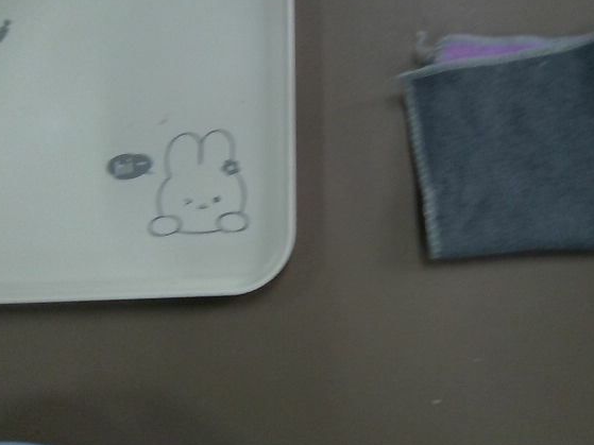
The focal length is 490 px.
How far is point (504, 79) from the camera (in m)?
0.28
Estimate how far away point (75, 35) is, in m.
0.32
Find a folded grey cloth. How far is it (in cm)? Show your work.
Location: (528, 151)
Edges: (509, 36), (538, 252)
Apparent span = sqrt((538 - 509)^2 + (252 - 36)^2) = 218 px
Actual span ≈ 12.6 cm
Distance = focal length * actual span / apparent span = 490 * 12.6 / 218 = 28.3 cm
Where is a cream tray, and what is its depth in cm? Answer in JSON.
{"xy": [141, 121], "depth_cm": 30.5}
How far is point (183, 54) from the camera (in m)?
0.31
